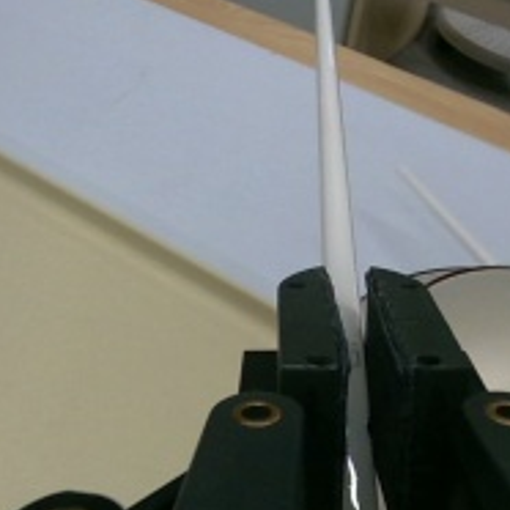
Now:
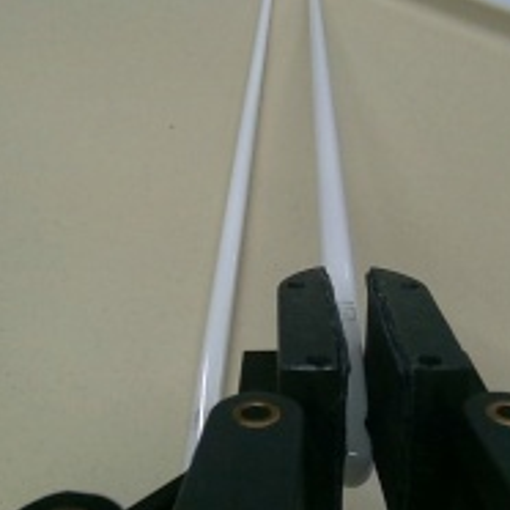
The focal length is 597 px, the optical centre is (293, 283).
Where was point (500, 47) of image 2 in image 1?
[171, 283]
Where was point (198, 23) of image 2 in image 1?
out of view
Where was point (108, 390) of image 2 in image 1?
out of view
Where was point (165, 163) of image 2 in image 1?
out of view
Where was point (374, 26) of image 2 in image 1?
[63, 255]
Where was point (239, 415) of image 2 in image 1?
on the gripper
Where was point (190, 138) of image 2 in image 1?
out of view
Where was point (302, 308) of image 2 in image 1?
on the gripper
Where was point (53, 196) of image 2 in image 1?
out of view
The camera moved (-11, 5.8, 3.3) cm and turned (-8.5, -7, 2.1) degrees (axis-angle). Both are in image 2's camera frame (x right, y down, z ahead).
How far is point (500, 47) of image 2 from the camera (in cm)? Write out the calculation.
Match in image 1: (171, 283)
Lens distortion: small
Corrected for the turn = (171, 283) rotated by (8.5, 7, -2.1) degrees = (243, 198)
Shift in x = 243 - 500 = -257 px
Pixels from centre = 243 - 293 = -50 px
Depth = (focal length * move right - pixels from centre * move ahead) / shift = (597 * (-11) - (-50) * 3.3) / (-257) = (-6567 - (-165)) / (-257) = -6402 / (-257) = 24.9 cm
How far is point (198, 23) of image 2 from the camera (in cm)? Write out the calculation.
Match in image 1: out of view, so can't triangulate
Depth ~ 25.4 cm
